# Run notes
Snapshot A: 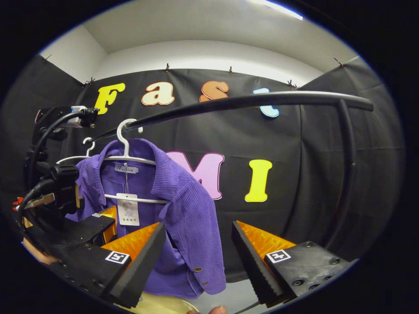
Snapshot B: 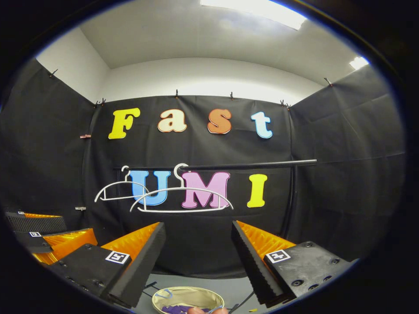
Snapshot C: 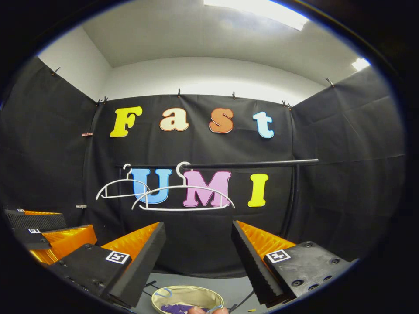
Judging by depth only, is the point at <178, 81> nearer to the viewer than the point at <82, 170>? Nope
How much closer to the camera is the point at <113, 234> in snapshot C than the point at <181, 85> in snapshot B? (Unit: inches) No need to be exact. 19 in
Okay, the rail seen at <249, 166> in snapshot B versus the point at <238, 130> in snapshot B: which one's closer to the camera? The rail seen at <249, 166> in snapshot B
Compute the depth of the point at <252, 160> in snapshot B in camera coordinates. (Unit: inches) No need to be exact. 41 in
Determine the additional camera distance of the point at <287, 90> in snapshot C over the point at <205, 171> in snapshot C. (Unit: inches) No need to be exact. 17 in
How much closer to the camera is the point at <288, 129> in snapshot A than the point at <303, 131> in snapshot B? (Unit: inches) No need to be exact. 6 in
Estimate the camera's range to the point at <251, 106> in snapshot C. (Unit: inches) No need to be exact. 45 in
